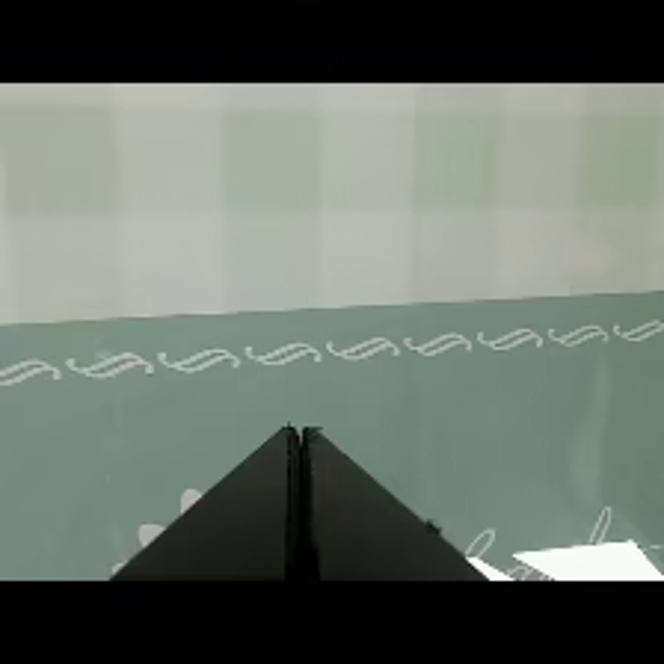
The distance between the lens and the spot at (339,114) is 0.283 m.
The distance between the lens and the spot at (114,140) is 0.264 m.
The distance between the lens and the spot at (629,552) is 0.371 m.
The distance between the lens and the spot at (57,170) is 0.261 m.
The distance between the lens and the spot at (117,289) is 0.277 m.
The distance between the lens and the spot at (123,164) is 0.267 m.
